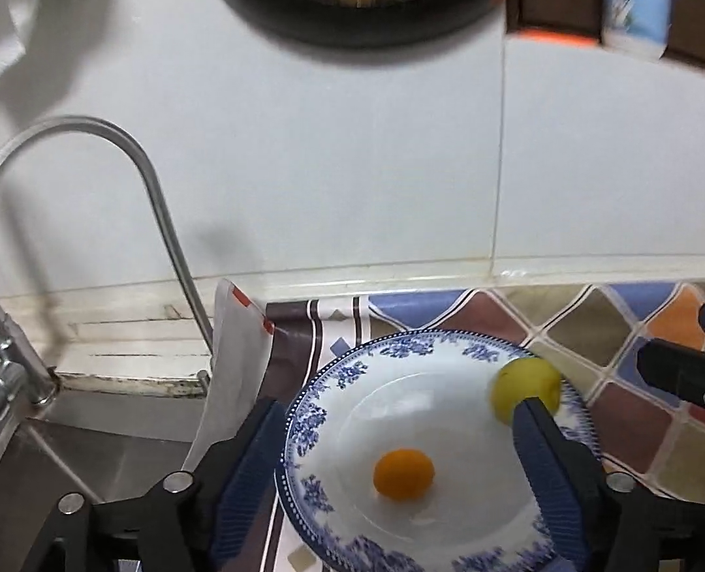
Farther one, the blue-and-white plate @ (339, 418) or the yellow-green fruit @ (525, 382)?
blue-and-white plate
depth check: the spot at pixel (479, 423) vs the spot at pixel (298, 280), which is farther
spot at pixel (298, 280)
Give me the direct distance from the yellow-green fruit @ (525, 382) to the blue-and-white plate @ (339, 418). Use cm.
13.4
Is the spot at pixel (476, 55) out past 9.9 cm from the camera? (yes/no)
Yes
Need depth of the small orange @ (404, 475) from the camera. Use cm.
22.3
How far does the spot at pixel (190, 296) lie from the point of view of this shot? Use cm.
25.6
Figure out whether the spot at pixel (220, 480) or the spot at pixel (115, 277) is nearer the camera.
spot at pixel (220, 480)
